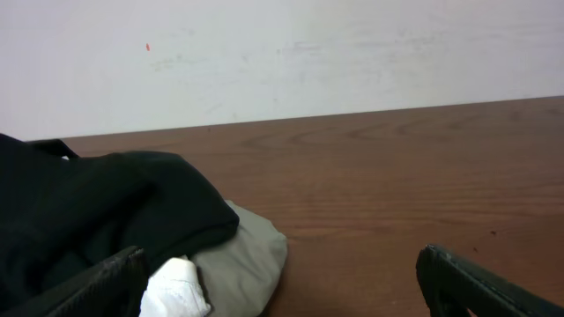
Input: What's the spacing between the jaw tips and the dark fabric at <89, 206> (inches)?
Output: ~6.1 inches
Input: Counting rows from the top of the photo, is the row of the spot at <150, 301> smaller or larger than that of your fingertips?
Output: larger
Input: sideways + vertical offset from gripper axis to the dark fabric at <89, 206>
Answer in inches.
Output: 4.9 inches to the left / 1.4 inches down
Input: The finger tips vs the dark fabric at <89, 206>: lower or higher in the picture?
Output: lower
